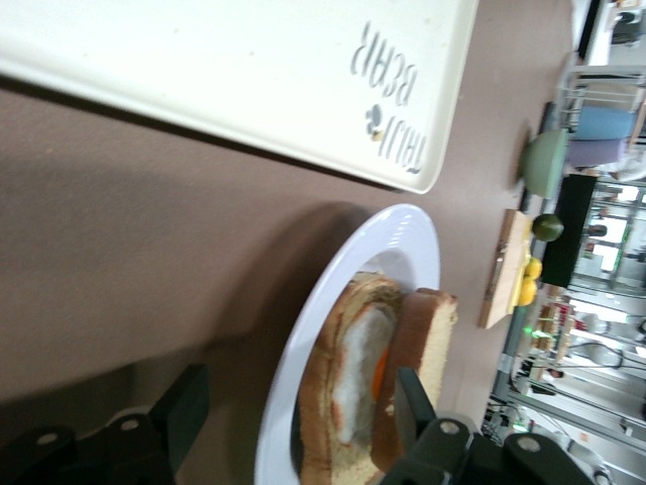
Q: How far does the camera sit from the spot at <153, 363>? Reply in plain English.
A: Measured from the camera, the spot at <153, 363> is 6.1 inches away.
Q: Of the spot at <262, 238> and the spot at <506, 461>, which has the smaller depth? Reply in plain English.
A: Of the spot at <262, 238> and the spot at <506, 461>, the shallower in depth is the spot at <506, 461>.
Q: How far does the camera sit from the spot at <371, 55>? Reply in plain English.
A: Judging by eye, the spot at <371, 55> is 9.0 inches from the camera.
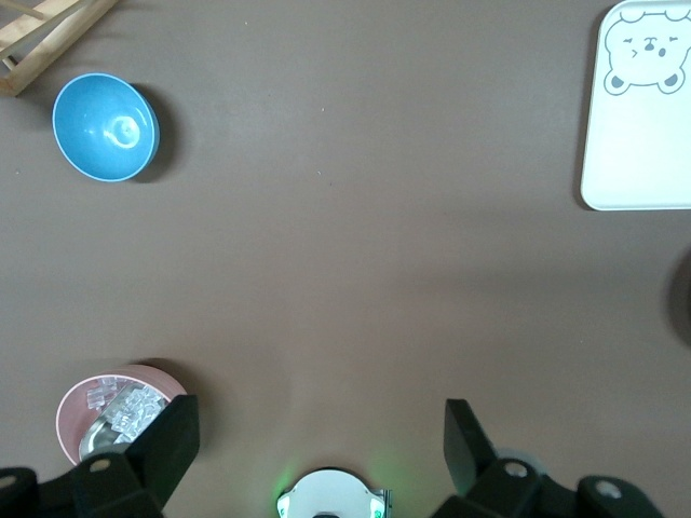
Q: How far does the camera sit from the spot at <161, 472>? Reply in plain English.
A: Measured from the camera, the spot at <161, 472> is 4.8 inches away.
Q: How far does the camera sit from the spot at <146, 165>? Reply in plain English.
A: Judging by eye, the spot at <146, 165> is 22.0 inches from the camera.
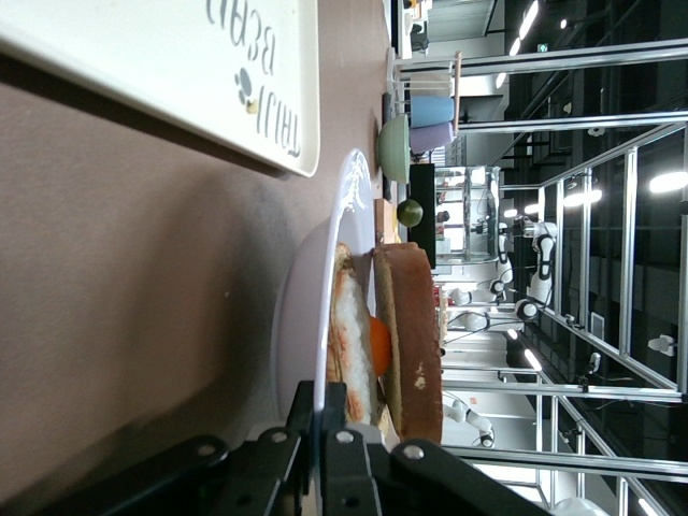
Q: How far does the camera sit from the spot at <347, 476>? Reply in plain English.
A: Measured from the camera, the spot at <347, 476> is 3.7 inches away.
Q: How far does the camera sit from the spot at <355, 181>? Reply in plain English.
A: Judging by eye, the spot at <355, 181> is 8.8 inches from the camera.
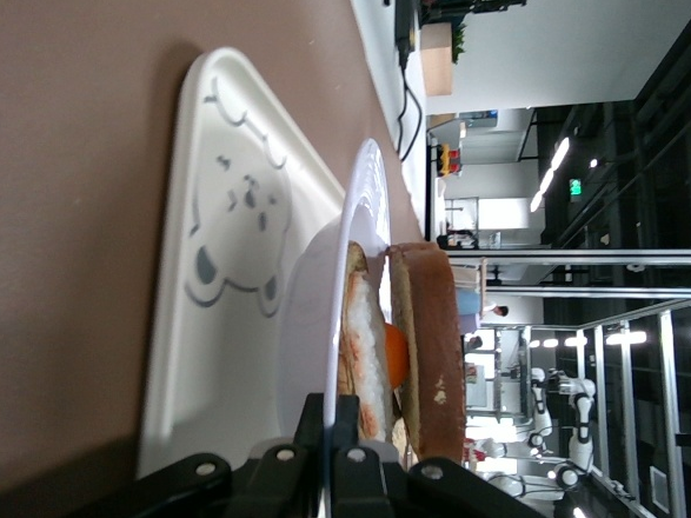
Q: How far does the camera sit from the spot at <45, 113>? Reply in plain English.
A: Measured from the camera, the spot at <45, 113> is 5.0 inches away.
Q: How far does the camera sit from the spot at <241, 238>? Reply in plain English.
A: Judging by eye, the spot at <241, 238> is 9.0 inches from the camera.
